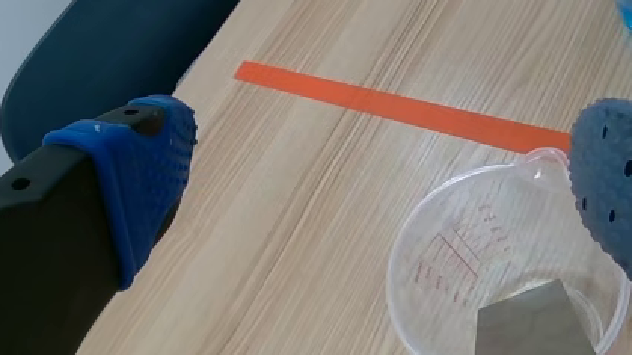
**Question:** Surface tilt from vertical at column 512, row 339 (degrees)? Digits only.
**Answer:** 38

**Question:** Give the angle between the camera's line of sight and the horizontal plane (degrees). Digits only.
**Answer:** 47

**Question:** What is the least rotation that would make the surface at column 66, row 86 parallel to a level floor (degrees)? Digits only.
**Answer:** 54

